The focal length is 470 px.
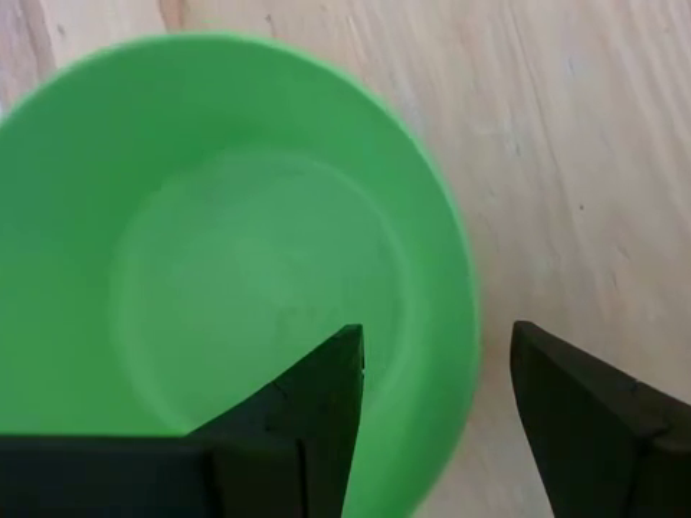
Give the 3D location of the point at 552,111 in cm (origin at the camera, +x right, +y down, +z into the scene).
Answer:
(5.7, -4.1, 12.6)

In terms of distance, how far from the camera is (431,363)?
4.74 inches

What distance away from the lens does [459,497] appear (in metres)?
0.128

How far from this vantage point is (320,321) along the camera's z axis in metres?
0.136

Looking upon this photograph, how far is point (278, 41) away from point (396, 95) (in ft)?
0.133

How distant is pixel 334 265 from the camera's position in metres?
0.135

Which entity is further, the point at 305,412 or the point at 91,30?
the point at 91,30

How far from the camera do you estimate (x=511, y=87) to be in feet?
0.421

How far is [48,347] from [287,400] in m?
0.096

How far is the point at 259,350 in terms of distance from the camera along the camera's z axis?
5.51 inches

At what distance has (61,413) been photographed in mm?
132

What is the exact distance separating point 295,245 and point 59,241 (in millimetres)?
63

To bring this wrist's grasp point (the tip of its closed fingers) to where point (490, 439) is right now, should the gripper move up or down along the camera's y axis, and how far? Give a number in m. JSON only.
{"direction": "down", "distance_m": 0.031}

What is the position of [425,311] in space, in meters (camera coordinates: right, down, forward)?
(0.022, 0.014, 0.125)

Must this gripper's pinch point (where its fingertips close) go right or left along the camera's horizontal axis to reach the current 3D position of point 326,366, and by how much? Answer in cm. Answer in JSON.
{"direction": "left", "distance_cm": 2.4}

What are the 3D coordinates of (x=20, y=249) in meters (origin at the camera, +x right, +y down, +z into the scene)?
(-0.082, -0.002, 0.127)

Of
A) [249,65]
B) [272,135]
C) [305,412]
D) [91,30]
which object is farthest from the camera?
[91,30]

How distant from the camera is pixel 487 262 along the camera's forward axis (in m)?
0.129

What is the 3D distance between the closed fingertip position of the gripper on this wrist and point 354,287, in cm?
3.3

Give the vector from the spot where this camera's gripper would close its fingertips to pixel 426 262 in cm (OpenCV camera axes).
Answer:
(0.1, -1.9, 1.4)

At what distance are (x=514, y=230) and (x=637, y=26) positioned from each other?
65mm

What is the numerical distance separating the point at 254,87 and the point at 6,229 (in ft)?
0.231

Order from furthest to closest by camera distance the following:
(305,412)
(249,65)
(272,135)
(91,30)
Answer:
(91,30) > (272,135) > (249,65) > (305,412)

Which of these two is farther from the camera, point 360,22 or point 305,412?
point 360,22

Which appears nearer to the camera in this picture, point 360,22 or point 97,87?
point 97,87

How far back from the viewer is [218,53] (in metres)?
0.108

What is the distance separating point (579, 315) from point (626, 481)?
2.75 inches
